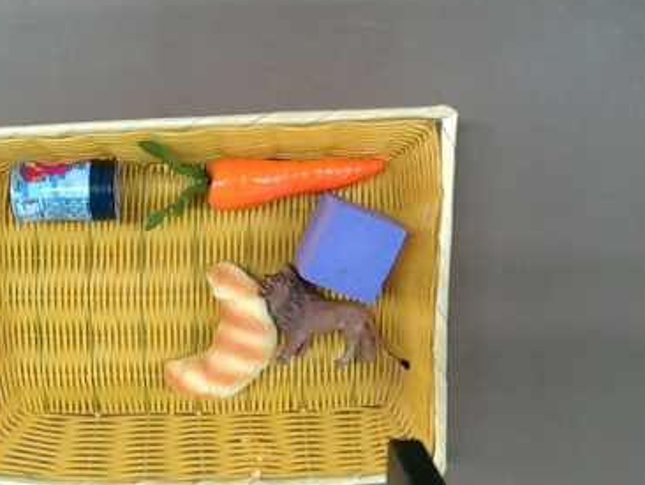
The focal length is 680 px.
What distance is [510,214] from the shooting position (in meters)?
0.584

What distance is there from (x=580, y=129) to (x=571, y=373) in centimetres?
20.7

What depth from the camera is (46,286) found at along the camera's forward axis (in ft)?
1.811

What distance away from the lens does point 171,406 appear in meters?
0.586

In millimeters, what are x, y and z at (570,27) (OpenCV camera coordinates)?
(196, -172, 560)

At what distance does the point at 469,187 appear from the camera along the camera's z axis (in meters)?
0.576

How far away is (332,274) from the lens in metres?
0.515

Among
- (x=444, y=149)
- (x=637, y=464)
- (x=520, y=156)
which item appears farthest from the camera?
(x=637, y=464)

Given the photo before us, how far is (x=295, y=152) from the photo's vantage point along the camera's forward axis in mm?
536

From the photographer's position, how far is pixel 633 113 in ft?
1.901

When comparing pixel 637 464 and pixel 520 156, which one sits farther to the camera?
pixel 637 464

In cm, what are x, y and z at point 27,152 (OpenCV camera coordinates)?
(-22.4, -6.8, 49.3)

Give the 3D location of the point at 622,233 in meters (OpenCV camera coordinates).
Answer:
(0.247, -0.008, 0.598)

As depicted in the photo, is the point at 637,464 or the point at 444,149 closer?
the point at 444,149

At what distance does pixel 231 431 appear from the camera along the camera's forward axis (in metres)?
0.579

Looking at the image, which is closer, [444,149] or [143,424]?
[444,149]

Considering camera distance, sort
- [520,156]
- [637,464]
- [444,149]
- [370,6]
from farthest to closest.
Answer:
[637,464], [520,156], [370,6], [444,149]

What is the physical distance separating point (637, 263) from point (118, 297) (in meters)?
0.434

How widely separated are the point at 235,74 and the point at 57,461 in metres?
0.346

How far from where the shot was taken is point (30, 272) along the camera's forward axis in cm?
54.8

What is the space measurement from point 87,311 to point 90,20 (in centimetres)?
24.0

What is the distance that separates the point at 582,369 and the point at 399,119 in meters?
0.282

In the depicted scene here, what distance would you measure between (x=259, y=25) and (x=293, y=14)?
0.028 m
